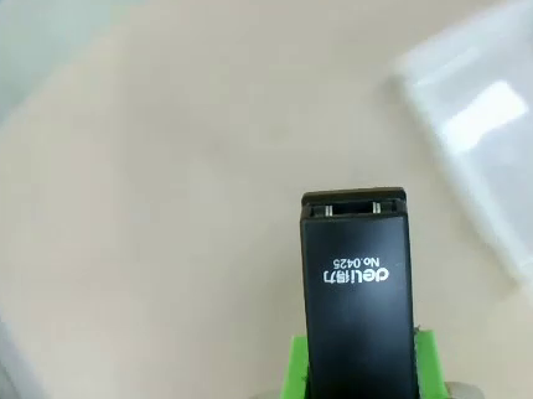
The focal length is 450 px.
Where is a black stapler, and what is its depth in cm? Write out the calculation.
Location: (356, 335)
Edges: (309, 354), (414, 347)
Span in the image = √((414 − 309)² + (354 − 347)²) = 105 px
Actual span ≈ 2.9 cm
Depth = focal length × actual span / span in the image = 450 × 2.9 / 105 = 12.4 cm
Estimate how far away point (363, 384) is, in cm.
11.9
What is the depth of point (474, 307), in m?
0.383
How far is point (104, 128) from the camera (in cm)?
38.4
